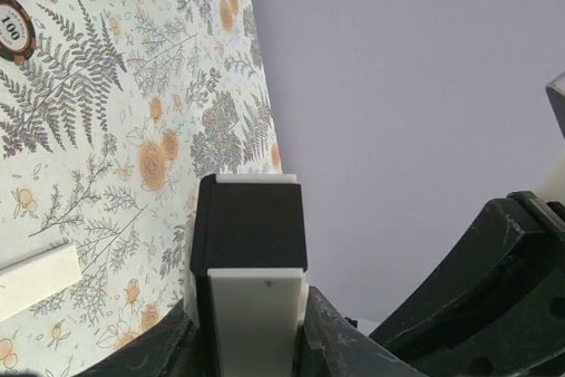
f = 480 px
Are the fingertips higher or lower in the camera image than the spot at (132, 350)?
higher

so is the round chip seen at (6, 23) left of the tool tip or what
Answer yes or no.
yes

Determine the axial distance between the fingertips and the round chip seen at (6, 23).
205 mm

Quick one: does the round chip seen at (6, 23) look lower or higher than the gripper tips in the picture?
higher

